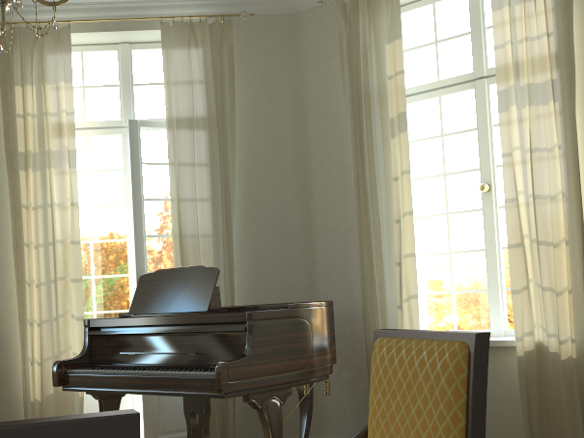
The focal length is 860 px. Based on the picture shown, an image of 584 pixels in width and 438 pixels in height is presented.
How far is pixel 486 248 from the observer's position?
6072 millimetres

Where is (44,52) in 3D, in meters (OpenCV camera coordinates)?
(-1.90, -1.27, 6.62)

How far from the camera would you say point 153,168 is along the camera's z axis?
685 cm

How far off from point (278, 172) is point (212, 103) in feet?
2.43

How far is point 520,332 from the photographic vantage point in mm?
5370

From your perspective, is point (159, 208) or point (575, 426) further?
point (159, 208)

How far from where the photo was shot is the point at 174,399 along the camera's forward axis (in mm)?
6692

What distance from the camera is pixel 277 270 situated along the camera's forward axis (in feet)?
22.1

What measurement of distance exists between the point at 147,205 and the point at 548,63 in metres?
3.20

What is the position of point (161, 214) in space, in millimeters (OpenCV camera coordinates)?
(-1041, -33, 6835)

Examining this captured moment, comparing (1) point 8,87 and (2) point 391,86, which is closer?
(2) point 391,86

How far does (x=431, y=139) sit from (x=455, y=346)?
4.21 m

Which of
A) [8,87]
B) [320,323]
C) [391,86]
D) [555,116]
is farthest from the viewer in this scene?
[8,87]

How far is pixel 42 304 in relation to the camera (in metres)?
6.41

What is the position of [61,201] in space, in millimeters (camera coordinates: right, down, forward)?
(-1759, -135, 6524)

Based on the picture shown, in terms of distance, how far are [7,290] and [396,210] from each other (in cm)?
306

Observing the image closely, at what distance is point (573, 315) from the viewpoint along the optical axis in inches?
203

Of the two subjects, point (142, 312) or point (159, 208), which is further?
point (159, 208)

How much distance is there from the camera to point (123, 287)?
6.96 metres

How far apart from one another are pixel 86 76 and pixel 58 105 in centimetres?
62

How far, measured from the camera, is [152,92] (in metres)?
7.14

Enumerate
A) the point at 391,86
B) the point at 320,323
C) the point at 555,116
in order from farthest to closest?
1. the point at 391,86
2. the point at 555,116
3. the point at 320,323

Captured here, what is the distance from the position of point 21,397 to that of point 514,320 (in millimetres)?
3740
